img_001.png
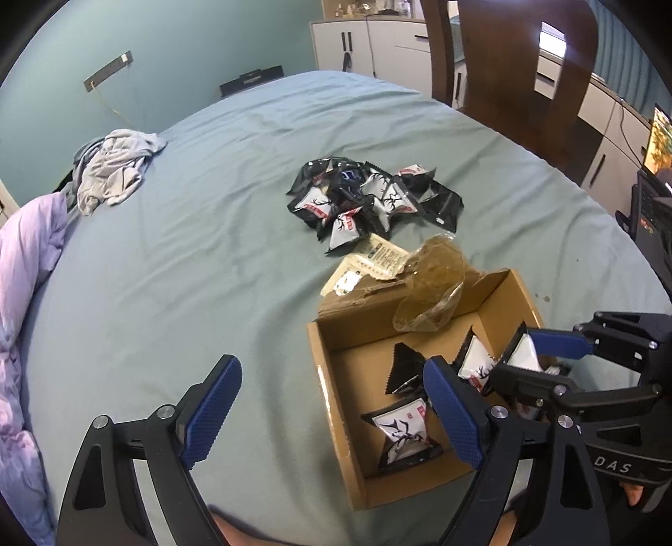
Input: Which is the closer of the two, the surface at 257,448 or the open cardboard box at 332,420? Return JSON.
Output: {"value": "open cardboard box at 332,420"}
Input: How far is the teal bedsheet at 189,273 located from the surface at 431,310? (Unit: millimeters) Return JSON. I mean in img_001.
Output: {"value_mm": 281}
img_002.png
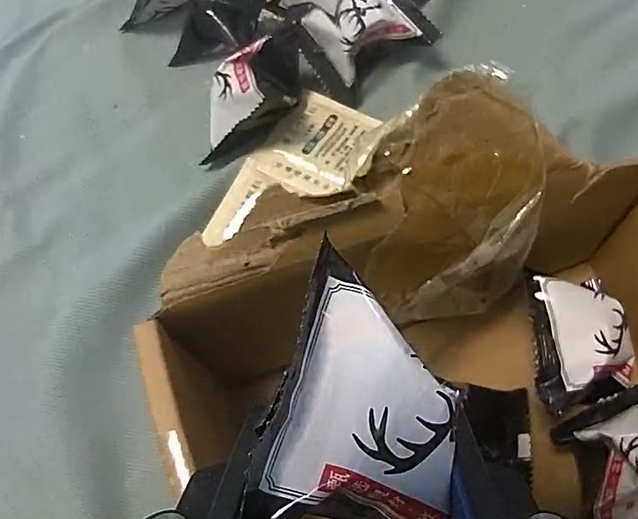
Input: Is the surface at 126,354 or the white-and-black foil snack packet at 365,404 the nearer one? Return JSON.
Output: {"value": "white-and-black foil snack packet at 365,404"}
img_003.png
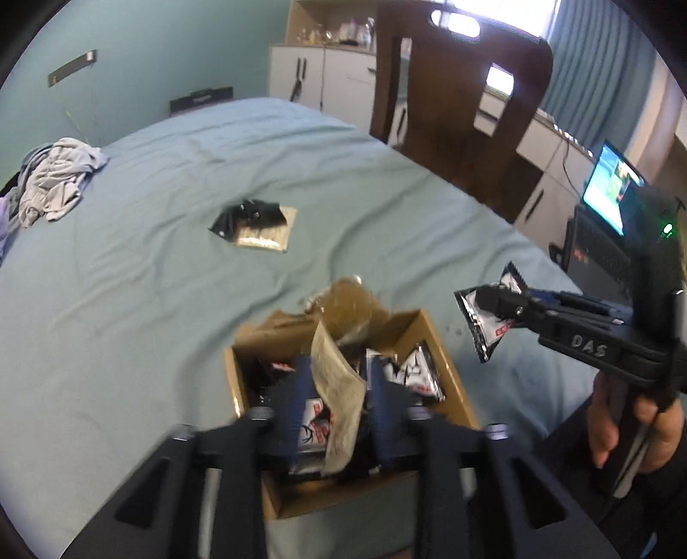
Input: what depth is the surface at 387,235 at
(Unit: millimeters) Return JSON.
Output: {"value_mm": 390}
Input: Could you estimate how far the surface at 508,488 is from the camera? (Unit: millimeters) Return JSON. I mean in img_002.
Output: {"value_mm": 84}
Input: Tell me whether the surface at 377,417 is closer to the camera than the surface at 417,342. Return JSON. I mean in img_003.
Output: {"value": true}
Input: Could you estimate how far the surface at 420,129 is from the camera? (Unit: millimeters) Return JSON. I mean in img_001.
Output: {"value_mm": 420}
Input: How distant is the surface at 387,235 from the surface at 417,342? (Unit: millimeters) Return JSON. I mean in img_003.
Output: {"value_mm": 201}
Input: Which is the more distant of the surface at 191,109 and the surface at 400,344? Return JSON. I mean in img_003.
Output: {"value": "surface at 191,109"}
